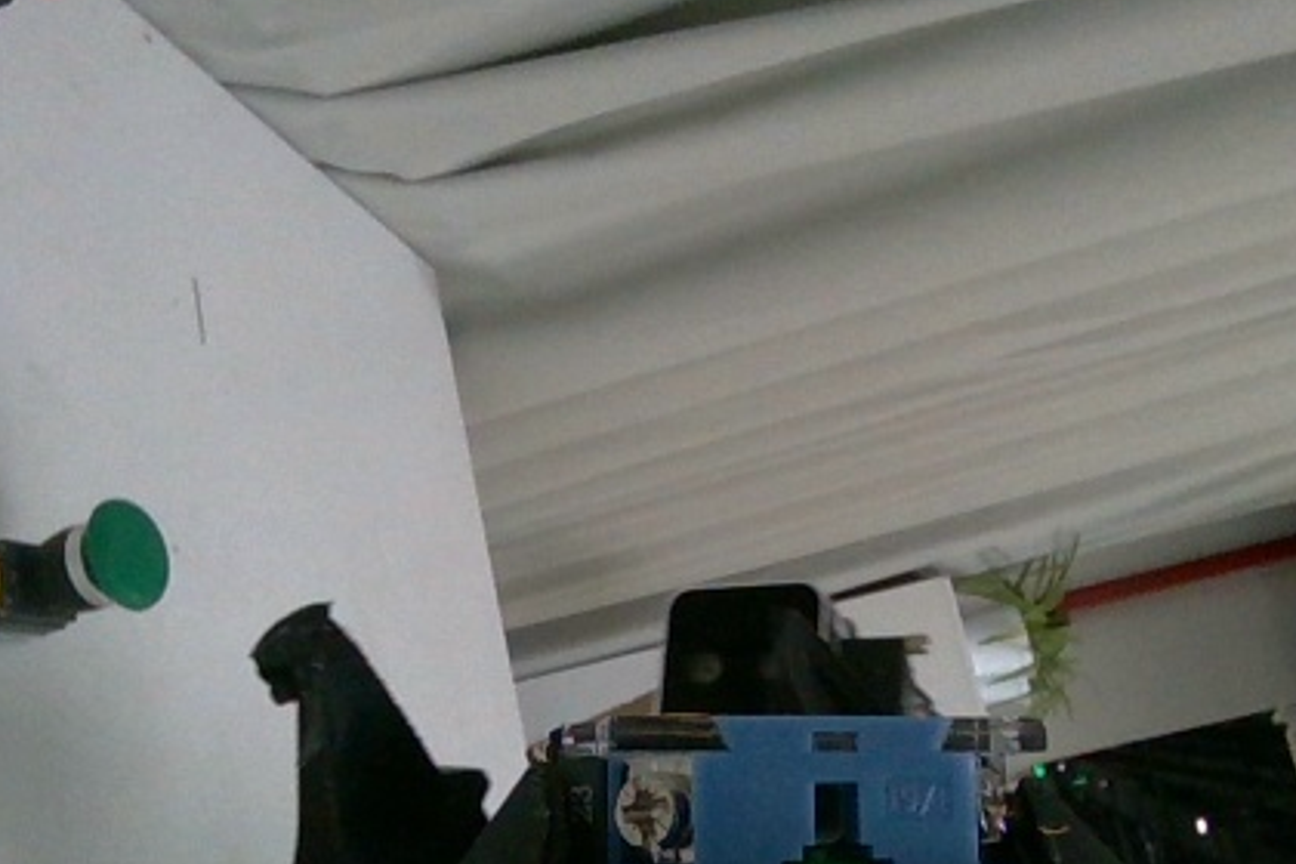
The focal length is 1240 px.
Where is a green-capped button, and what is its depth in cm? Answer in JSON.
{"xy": [124, 553], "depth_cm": 40.3}
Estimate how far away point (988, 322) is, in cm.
119.0
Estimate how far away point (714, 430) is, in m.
1.33
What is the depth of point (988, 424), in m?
1.51
